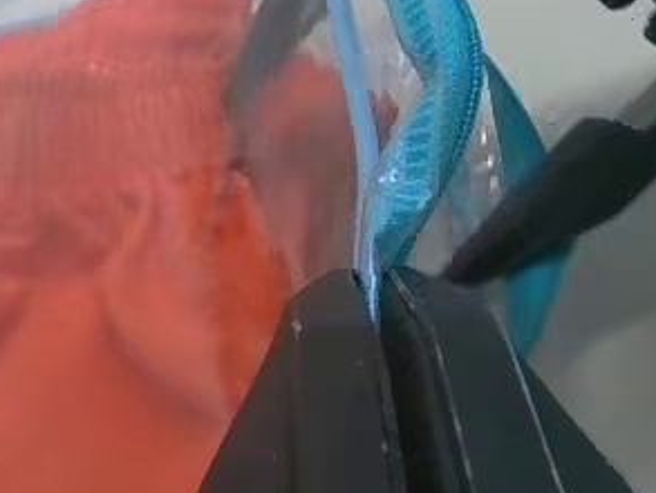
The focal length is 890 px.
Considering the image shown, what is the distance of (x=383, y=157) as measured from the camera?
0.106 meters

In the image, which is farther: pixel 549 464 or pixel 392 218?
pixel 392 218

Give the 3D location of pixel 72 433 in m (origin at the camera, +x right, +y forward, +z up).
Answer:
(-0.049, 0.168, -0.036)

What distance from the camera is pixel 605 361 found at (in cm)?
19.6

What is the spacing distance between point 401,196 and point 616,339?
0.117 meters

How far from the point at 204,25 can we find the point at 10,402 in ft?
0.306

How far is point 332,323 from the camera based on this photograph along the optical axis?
0.248 ft

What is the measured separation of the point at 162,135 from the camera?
188 mm

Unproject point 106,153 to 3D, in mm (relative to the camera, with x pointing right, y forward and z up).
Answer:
(-48, 189, 20)

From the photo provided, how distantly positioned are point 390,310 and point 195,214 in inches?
3.98

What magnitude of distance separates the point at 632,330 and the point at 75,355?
0.396 feet

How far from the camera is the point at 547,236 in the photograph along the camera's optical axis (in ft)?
0.547

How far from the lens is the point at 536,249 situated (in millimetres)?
168

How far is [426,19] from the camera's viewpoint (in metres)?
0.118

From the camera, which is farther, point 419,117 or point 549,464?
point 419,117

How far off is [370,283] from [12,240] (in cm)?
12.0

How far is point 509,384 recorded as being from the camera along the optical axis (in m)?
0.070

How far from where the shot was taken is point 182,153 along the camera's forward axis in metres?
0.184

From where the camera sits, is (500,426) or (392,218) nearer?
(500,426)

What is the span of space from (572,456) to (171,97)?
145mm

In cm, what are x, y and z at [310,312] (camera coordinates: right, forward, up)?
(-0.2, 7.7, -0.6)
